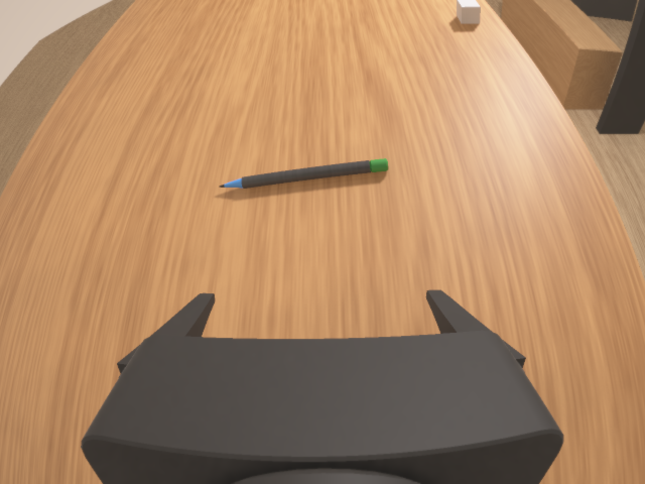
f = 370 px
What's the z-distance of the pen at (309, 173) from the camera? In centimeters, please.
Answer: About 24.0 cm
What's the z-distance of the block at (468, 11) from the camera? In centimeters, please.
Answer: About 30.6 cm
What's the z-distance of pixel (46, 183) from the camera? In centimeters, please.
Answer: About 32.6 cm
